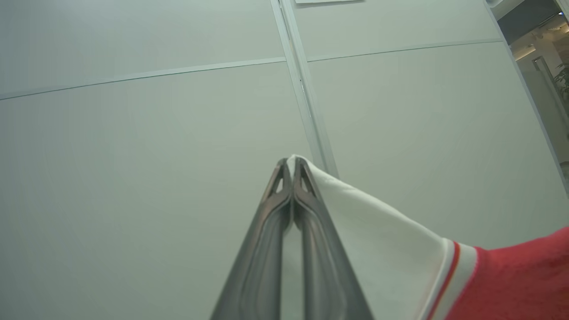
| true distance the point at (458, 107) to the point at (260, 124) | 74.9 centimeters |
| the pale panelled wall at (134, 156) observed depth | 59.7 centimeters |
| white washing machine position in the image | not in this picture |
